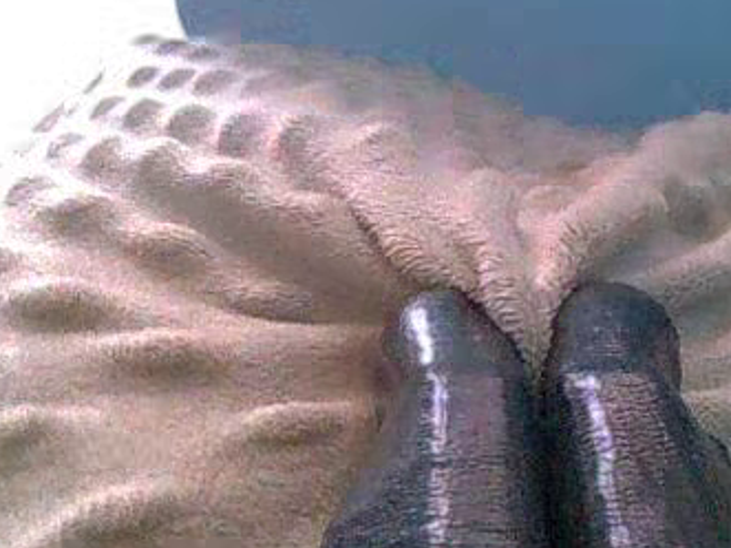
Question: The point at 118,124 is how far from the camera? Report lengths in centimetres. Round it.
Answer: approx. 17 centimetres

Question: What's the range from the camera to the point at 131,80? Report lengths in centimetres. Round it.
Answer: approx. 20 centimetres

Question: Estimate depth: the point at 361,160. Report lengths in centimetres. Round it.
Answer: approx. 14 centimetres

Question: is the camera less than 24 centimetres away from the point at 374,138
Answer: yes

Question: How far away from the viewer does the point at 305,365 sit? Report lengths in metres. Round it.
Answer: approx. 0.11 metres

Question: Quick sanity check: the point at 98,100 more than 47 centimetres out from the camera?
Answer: no

